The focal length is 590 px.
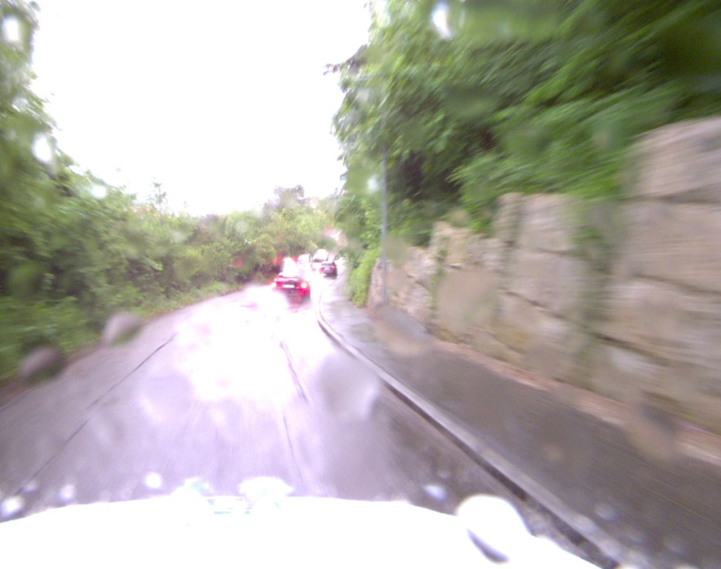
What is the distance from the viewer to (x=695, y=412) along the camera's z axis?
543 cm

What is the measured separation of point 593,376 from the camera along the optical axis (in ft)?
22.3

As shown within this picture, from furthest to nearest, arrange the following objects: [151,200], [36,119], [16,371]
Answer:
[151,200], [16,371], [36,119]

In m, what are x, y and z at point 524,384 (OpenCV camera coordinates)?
(1.72, 1.10, 7.24)

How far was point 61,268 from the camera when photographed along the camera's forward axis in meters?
11.5

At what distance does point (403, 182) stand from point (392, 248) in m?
6.05

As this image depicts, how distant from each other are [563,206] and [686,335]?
7.46 ft

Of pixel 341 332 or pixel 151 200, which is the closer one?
pixel 341 332

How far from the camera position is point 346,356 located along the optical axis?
10.9 metres

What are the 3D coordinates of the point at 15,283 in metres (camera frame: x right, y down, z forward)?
(-6.39, 0.00, 9.71)

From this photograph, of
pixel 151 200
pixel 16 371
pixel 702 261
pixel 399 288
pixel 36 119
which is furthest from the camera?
pixel 151 200

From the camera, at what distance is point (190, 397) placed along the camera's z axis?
690 cm

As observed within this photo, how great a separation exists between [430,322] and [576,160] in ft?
16.0

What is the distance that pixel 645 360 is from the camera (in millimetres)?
6112

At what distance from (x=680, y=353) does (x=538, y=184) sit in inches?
148

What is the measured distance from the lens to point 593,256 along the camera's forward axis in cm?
690

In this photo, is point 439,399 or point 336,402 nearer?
point 439,399

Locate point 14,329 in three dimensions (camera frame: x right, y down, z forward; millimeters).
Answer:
(-4610, 609, 7002)

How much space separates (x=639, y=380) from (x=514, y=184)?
13.1 feet

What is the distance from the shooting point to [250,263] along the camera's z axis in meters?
40.2

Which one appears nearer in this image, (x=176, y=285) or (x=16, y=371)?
(x=16, y=371)

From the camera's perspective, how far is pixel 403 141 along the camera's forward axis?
45.4 ft

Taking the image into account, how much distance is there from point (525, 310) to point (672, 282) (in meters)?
2.65
